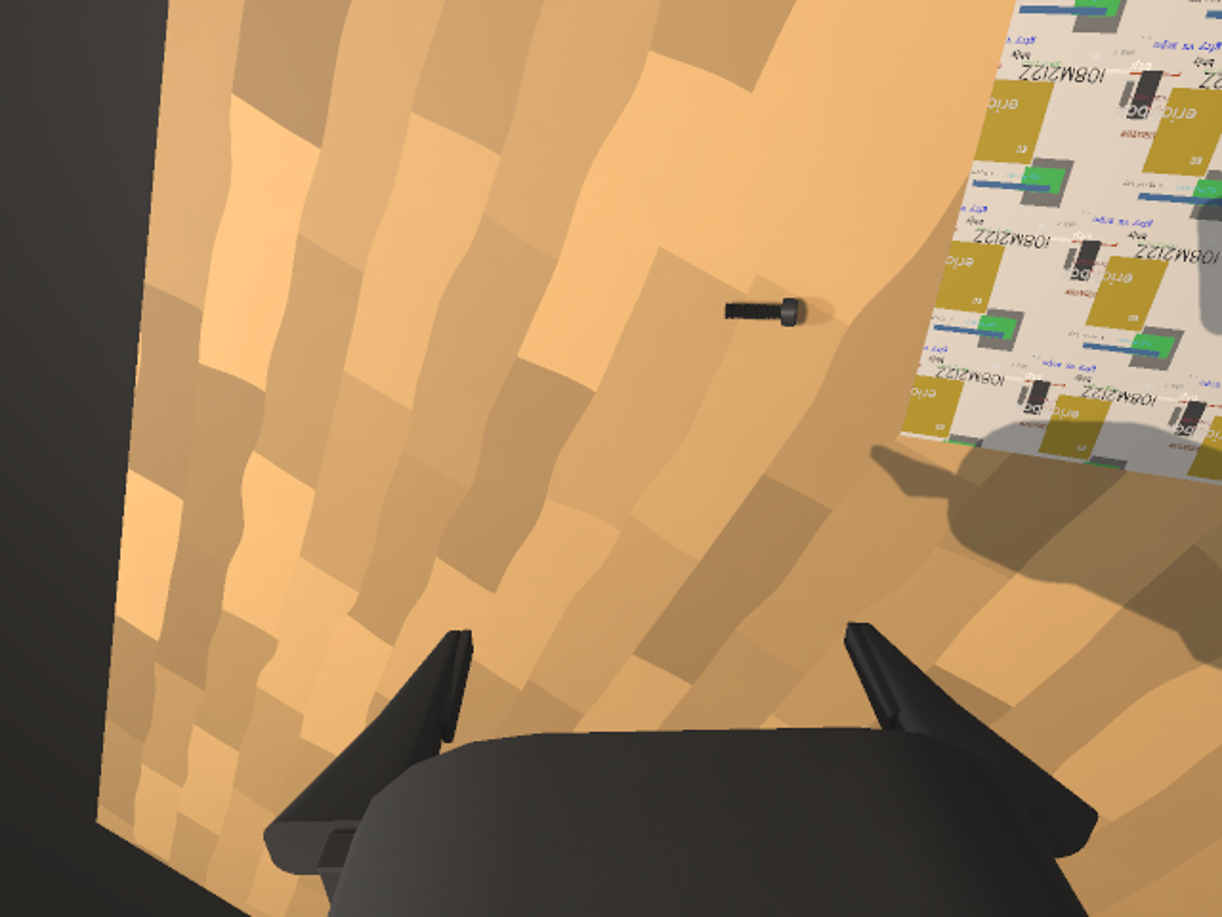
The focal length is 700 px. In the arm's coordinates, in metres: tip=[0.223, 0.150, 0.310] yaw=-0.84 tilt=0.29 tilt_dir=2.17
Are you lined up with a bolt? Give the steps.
Bolt: pixel (764, 312)
Going straight down, the gripper lands at: (758, 336)
Error right in the picture ≈ 0.003 m
Error up in the picture ≈ 0.014 m
Picture right, in the arm's axes = (cos(yaw), sin(yaw)) = (cos(-0.84), sin(-0.84)) = (0.667, -0.745)
Picture up, in the arm's axes = (-sin(yaw), cos(yaw)) = (0.745, 0.667)
Move = error right * picture right + error up * picture up = 0.003 * (0.667, -0.745) + 0.014 * (0.745, 0.667) = (0.012, 0.007) m
Target = tip + move = (0.223, 0.150) + (0.012, 0.007) = (0.235, 0.157) m
Distance to move = sqrt(0.012^2 + 0.007^2) = 0.014 m
Lined up (within 0.02 m)? 0.014 < 0.02, so yes
